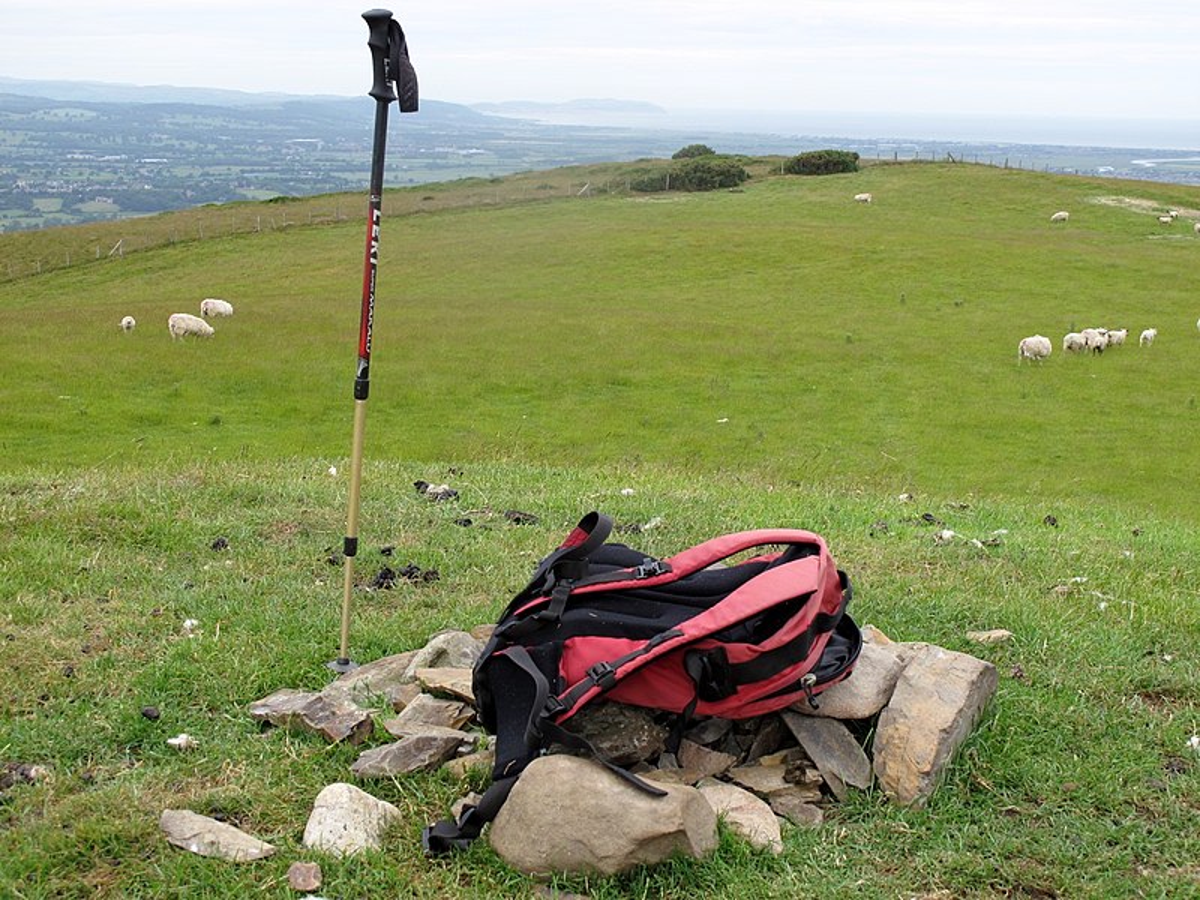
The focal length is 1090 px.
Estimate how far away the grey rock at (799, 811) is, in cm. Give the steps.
Opposite edges: (770, 794), (821, 825)
Actual size: about 28.0 cm
Size in pixels = sqrt((821 - 770)^2 + (825 - 794)^2) = 60 px
Distance from the camera = focal length * actual size / size in pixels = 1090 * 28.0 / 60 = 508.7 cm
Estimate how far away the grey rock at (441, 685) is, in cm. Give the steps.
Opposite edges: (415, 677), (472, 681)
Actual size: about 31.1 cm
Size in pixels = sqrt((472 - 415)^2 + (681 - 677)^2) = 57 px
Distance from the camera = focal length * actual size / size in pixels = 1090 * 31.1 / 57 = 594.7 cm
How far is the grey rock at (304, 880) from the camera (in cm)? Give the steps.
Opposite edges: (287, 878), (322, 878)
Actual size: about 14.2 cm
Size in pixels = 322 - 287 = 35 px
Distance from the camera = focal length * actual size / size in pixels = 1090 * 14.2 / 35 = 442.2 cm
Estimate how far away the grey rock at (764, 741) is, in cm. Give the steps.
Opposite edges: (780, 714), (754, 762)
Actual size: about 27.4 cm
Size in pixels = sqrt((780 - 754)^2 + (762 - 714)^2) = 55 px
Distance from the camera = focal length * actual size / size in pixels = 1090 * 27.4 / 55 = 543.0 cm
